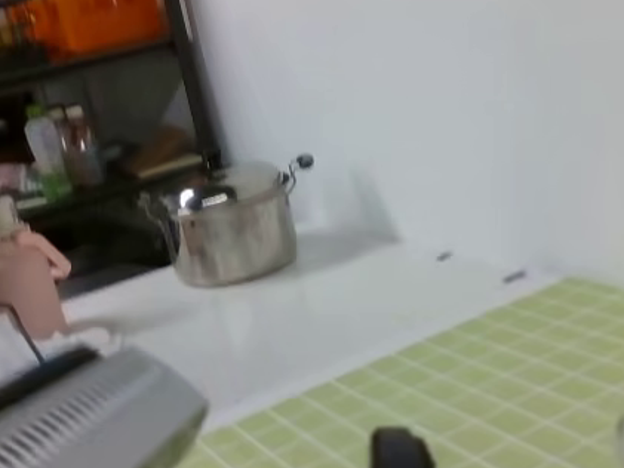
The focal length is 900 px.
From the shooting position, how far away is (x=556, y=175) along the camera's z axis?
109.7 centimetres

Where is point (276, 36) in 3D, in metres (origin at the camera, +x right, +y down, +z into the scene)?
(-0.064, -0.349, 1.633)

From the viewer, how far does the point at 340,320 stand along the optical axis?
1.15 meters

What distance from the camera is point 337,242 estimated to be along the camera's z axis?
150.6cm

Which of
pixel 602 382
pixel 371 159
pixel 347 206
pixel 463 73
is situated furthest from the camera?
pixel 347 206

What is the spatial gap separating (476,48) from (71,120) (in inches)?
39.52

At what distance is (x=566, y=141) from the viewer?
3.501 feet

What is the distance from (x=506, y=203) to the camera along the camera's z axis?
3.917ft

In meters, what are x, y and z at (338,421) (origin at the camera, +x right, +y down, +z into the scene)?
(0.025, 0.177, 0.840)

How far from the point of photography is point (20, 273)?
121.5cm

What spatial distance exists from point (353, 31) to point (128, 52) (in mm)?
636

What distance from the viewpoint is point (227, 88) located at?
74.11 inches

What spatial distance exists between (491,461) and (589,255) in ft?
1.41

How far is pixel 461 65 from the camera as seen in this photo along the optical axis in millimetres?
1204

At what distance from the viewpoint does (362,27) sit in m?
1.39

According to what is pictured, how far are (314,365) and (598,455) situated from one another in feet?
1.26

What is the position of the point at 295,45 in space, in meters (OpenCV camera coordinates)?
(-0.029, -0.322, 1.580)

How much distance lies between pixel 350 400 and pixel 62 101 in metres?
1.55

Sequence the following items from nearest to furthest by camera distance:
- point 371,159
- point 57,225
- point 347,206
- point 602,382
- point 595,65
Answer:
point 602,382, point 595,65, point 371,159, point 347,206, point 57,225

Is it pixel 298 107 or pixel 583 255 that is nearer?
pixel 583 255

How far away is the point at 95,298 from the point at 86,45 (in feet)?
2.16

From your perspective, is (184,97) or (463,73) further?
(184,97)
